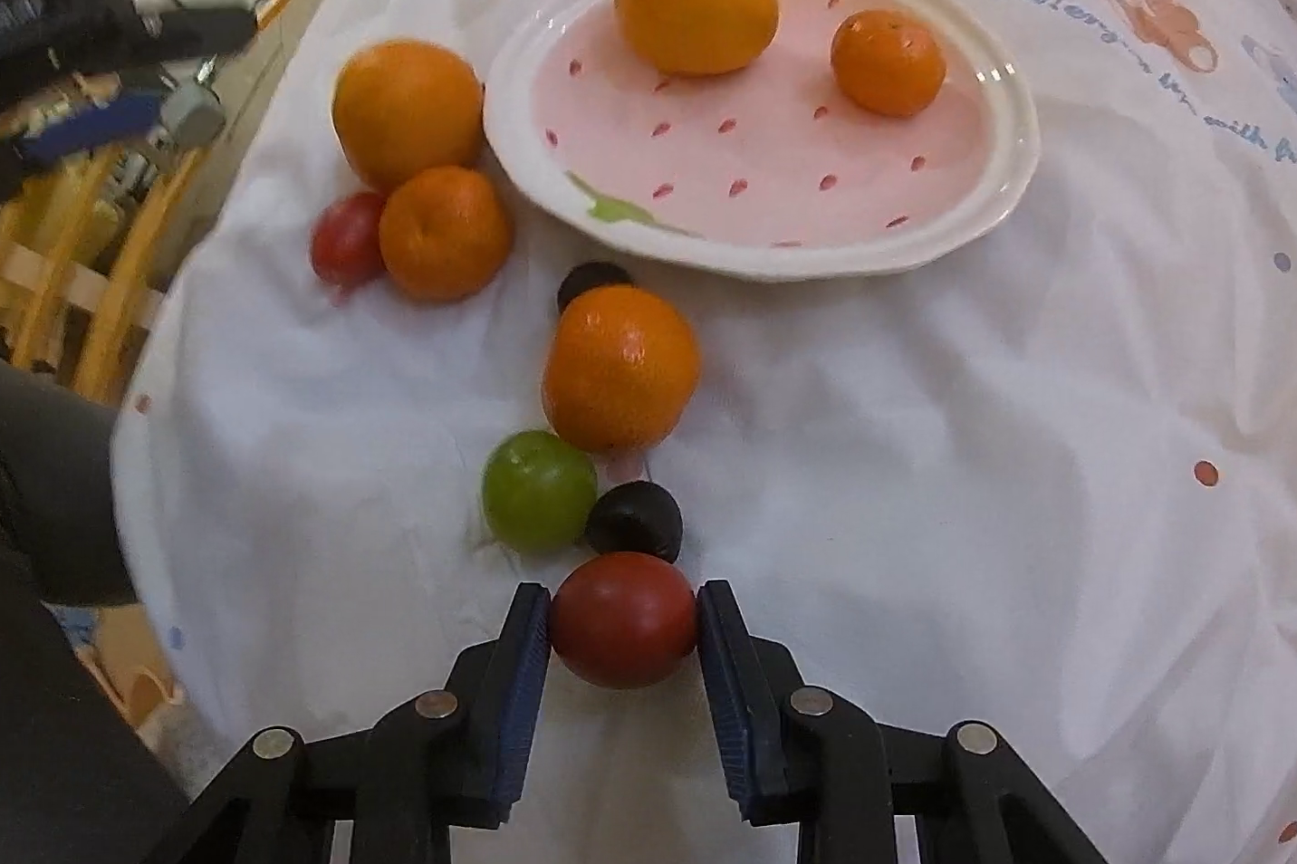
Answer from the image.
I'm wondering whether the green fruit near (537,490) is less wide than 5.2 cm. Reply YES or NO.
YES

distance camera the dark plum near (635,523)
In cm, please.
The range from the camera to the dark plum near (635,523) is 13.4 cm.

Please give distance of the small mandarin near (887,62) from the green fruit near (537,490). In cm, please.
The distance from the small mandarin near (887,62) to the green fruit near (537,490) is 18.0 cm.

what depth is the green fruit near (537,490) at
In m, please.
From where the picture was taken, the green fruit near (537,490) is about 0.135 m away.

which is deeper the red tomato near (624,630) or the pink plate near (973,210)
Seen from the camera, of the red tomato near (624,630) and the pink plate near (973,210) the further one is the pink plate.

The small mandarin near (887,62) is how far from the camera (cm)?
In this image, the depth of the small mandarin near (887,62) is roughly 13.8 cm.

